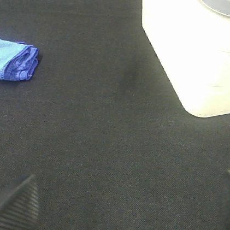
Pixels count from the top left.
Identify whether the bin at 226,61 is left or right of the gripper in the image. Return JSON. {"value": "right"}
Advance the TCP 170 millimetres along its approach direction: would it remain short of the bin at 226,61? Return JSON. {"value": true}
